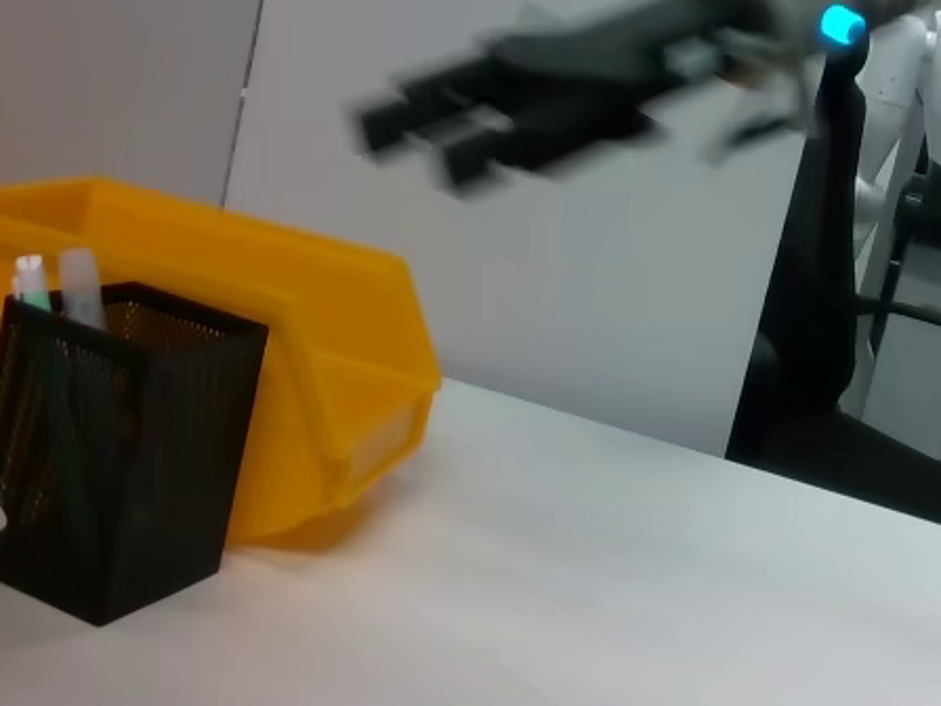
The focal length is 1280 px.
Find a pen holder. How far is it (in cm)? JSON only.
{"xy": [114, 431], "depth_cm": 47.0}
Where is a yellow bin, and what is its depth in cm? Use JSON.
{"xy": [351, 379], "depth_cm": 66.9}
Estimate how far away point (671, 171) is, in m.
0.895
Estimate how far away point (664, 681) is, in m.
0.537
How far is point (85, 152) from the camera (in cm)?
76.8
